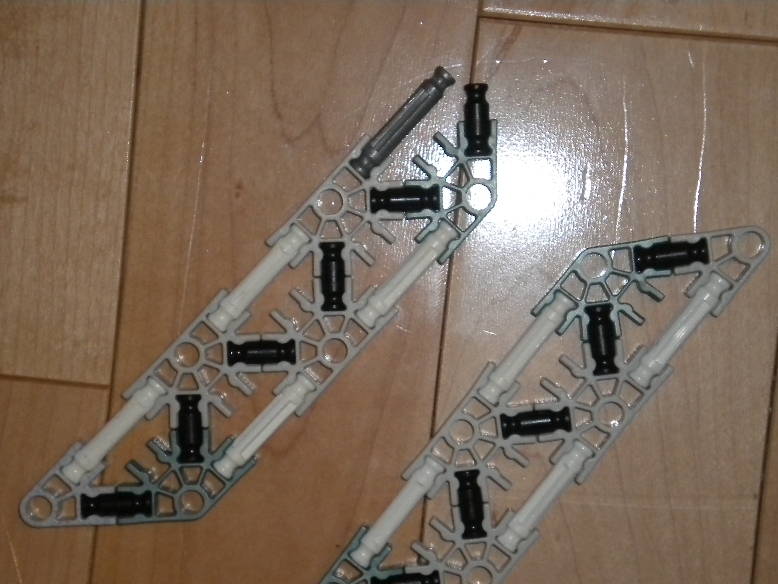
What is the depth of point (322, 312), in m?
0.470
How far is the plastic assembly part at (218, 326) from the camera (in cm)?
47.4
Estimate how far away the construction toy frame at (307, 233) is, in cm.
47.4
